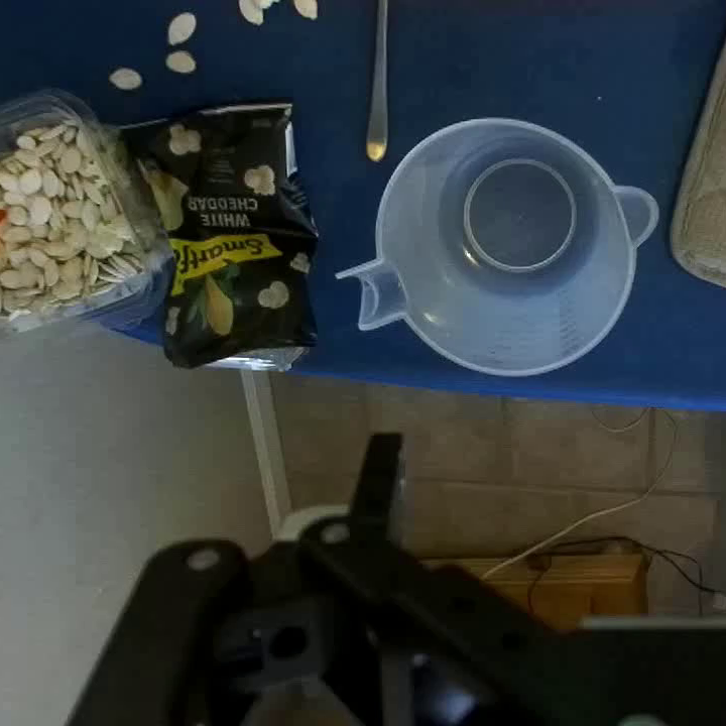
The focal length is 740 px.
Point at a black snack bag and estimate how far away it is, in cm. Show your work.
Location: (214, 154)
Endpoints: (204, 110), (252, 350)
Size in the image = √((252 - 204)² + (350 - 110)²) = 245 px
Real size ≈ 15.9 cm
Depth = focal length × real size / size in the image = 740 × 15.9 / 245 = 48.0 cm
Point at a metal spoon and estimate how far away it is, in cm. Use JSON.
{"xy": [375, 144], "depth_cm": 48.3}
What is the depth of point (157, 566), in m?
0.107
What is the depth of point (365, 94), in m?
0.472
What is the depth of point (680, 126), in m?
0.456
